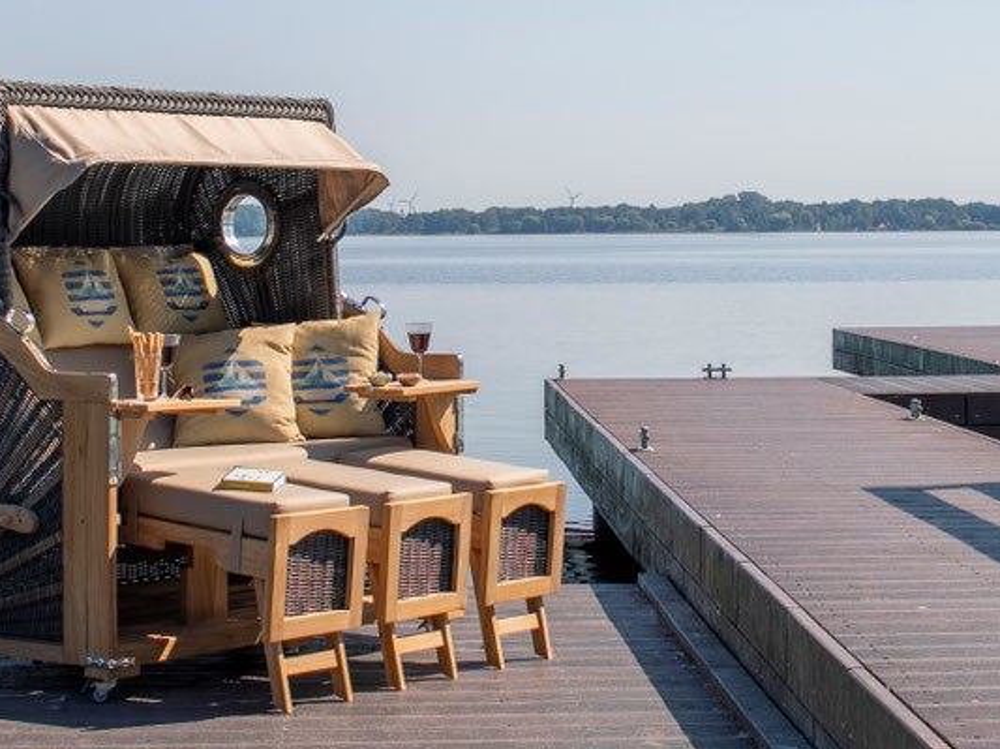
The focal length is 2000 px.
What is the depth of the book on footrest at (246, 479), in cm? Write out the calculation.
Edges: (221, 478), (287, 482)
Actual span ~ 16.2 cm
Apparent span = sqrt((287 - 221)**2 + (482 - 478)**2) = 66 px
Depth = focal length * actual span / apparent span = 2000 * 16.2 / 66 = 490.9 cm
